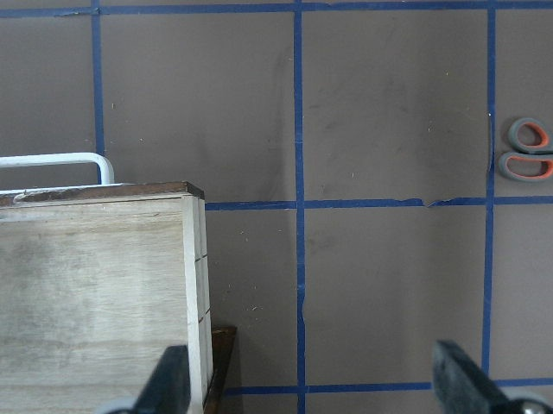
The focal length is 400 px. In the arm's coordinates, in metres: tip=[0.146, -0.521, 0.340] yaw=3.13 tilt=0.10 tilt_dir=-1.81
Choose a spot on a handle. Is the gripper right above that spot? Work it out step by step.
Handle: at (511, 176)
Spot straight below the gripper: (284, 252)
Gap right in the picture ≈ 0.279 m
Gap up in the picture ≈ 0.088 m
Picture right, in the arm's axes = (cos(yaw), sin(yaw)) = (cos(3.13), sin(3.13)) = (-1.000, 0.012)
Picture up, in the arm's axes = (-sin(yaw), cos(yaw)) = (-0.012, -1.000)
Move = gap right × picture right + gap up × picture up = 0.279 × (-1.000, 0.012) + 0.088 × (-0.012, -1.000) = (-0.280, -0.085) m
Goal = tip + move = (0.146, -0.521) + (-0.280, -0.085) = (-0.134, -0.606) m
Length of the move = √((-0.280)² + (-0.085)²) = 0.293 m
Lined up (within 0.02 m)? 0.293 ≥ 0.02, so no
